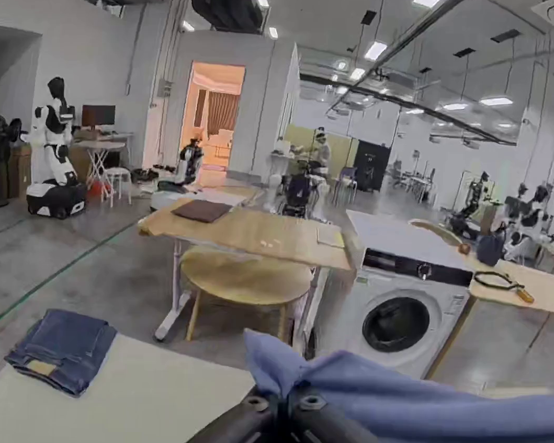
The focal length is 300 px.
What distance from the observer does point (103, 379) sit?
62.2cm

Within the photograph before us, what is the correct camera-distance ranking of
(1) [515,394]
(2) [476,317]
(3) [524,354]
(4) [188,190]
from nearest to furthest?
(1) [515,394] → (3) [524,354] → (2) [476,317] → (4) [188,190]

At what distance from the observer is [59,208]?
8.977 ft

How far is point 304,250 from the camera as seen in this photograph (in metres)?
1.353

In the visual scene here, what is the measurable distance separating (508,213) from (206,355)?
17.814ft

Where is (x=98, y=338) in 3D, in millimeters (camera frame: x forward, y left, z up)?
(723, 525, -328)

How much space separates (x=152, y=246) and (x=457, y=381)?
2.858 meters

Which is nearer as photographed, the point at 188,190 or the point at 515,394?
the point at 515,394

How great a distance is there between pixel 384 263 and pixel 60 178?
11.029 feet

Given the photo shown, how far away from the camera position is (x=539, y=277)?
1.719 meters

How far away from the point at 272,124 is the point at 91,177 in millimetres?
3594

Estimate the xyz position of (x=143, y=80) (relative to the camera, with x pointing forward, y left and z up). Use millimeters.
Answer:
(4980, 2529, 2753)

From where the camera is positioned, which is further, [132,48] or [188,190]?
[132,48]

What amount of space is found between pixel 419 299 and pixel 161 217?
130.2 cm

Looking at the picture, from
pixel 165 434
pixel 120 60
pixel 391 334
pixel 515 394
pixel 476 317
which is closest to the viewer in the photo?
pixel 165 434

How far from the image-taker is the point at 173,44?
205.65 inches

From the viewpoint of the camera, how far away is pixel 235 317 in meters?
1.909

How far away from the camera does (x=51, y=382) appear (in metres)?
0.527

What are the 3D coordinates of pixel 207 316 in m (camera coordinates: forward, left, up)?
(1.851, 0.459, -0.615)

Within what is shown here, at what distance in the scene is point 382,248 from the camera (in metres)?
1.225

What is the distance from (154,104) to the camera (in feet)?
17.316

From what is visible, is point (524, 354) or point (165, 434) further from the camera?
point (524, 354)

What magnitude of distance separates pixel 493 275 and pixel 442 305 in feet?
2.018
